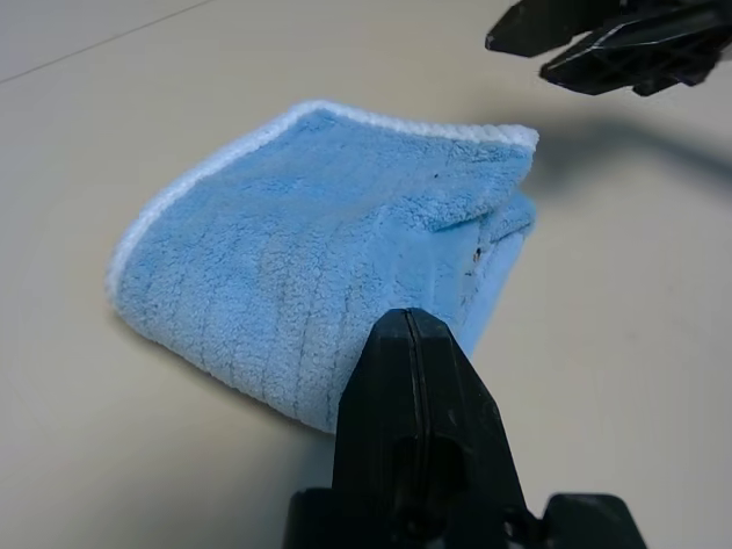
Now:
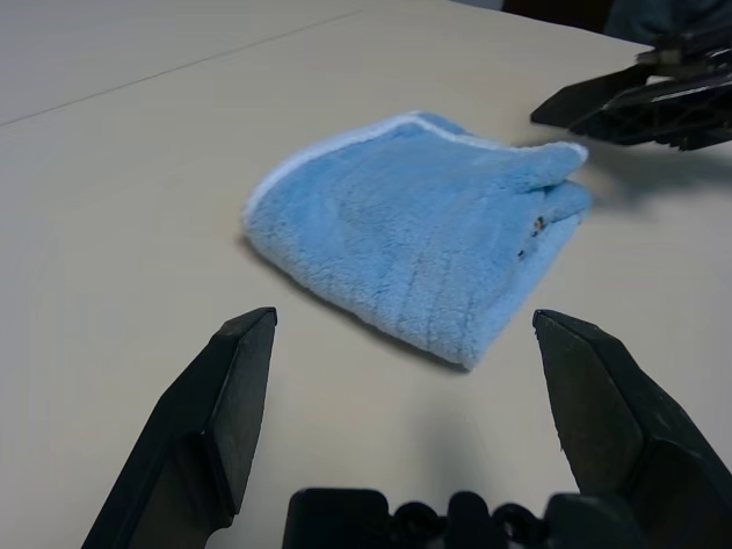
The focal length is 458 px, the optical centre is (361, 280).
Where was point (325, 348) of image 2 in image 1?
[232, 461]
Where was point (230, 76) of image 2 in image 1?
[106, 73]
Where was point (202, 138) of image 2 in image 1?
[69, 166]
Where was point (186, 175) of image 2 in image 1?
[47, 223]
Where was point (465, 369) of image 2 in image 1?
hidden
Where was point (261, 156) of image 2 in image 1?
[146, 184]
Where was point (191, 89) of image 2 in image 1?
[56, 96]
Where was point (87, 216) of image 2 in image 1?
out of view
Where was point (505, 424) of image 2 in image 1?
hidden
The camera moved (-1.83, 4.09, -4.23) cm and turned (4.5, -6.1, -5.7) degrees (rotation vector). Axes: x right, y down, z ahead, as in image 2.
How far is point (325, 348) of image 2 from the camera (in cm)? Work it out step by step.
Same point in image 1: (232, 461)
Lens distortion: small
Corrected for the turn = (232, 461) rotated by (-4.5, 6.1, 5.7) degrees = (261, 487)
Shift in y = 487 - 348 = 139 px
Pixels from centre = 487 - 280 = 207 px
Depth = (focal length * move down - pixels from centre * move ahead) / shift = (458 * 4.09 - 207 * (-4.23)) / 139 = (1873.22 - (-875.61)) / 139 = 2748.83 / 139 = 19.8 cm
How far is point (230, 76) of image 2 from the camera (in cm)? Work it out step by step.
Same point in image 1: (106, 73)
Lens distortion: small
Corrected for the turn = (106, 73) rotated by (-4.5, 6.1, 5.7) degrees = (191, 104)
Shift in x = 191 - 230 = -39 px
Pixels from centre = 191 - 361 = -170 px
Depth = (focal length * move right - pixels from centre * move ahead) / shift = (458 * (-1.83) - (-170) * (-4.23)) / (-39) = (-838.14 - 719.1) / (-39) = -1557.24 / (-39) = 39.9 cm
